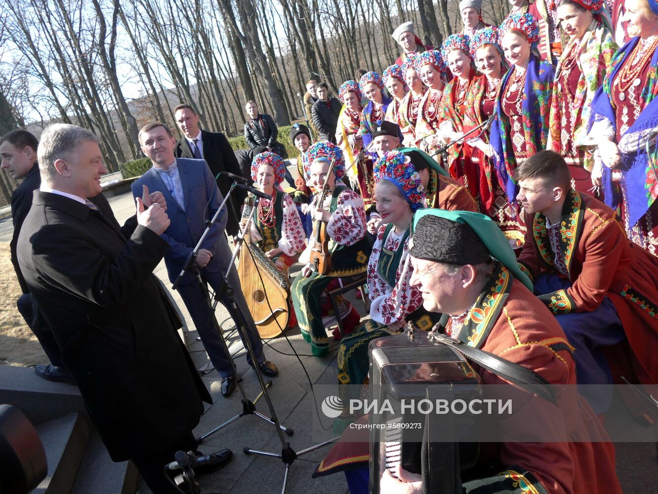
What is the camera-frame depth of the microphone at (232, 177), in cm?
288.5
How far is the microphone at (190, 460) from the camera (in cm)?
196.8
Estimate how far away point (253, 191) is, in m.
2.67
